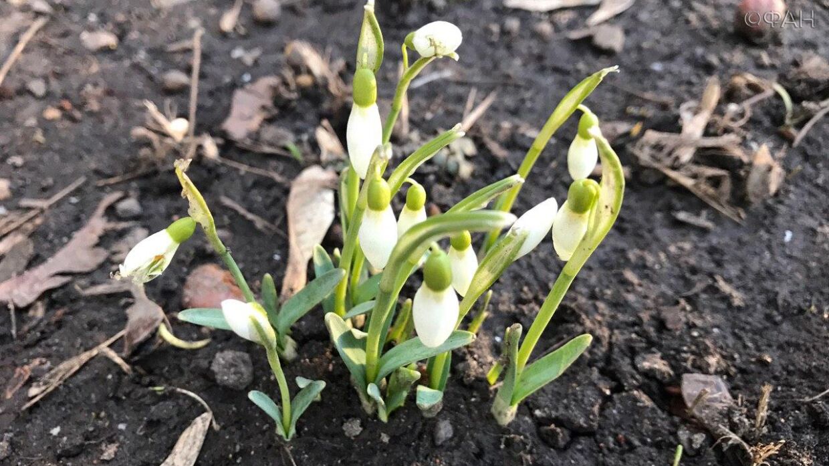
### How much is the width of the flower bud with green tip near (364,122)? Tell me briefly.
Probably around 0.006 m.

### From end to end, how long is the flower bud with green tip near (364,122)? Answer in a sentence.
I'd put the flower bud with green tip near (364,122) at 0.021 m.

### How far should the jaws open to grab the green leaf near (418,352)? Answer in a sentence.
It measures about 0.005 m.

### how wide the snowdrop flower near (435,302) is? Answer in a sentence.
That'd be about 0.008 m.

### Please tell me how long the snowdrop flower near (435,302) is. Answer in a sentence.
It comes to about 0.017 m.

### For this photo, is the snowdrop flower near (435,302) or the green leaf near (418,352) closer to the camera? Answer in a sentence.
The closer one is the snowdrop flower.

